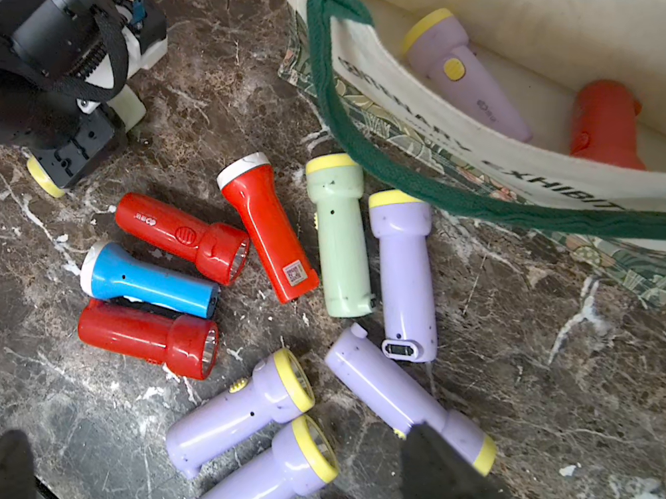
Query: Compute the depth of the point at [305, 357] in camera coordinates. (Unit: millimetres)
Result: 392 mm
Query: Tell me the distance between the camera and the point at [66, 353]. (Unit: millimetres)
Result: 383 mm
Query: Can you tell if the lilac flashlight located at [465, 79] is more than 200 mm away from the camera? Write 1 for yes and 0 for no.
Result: 1
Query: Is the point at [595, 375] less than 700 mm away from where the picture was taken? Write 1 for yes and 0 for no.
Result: 1
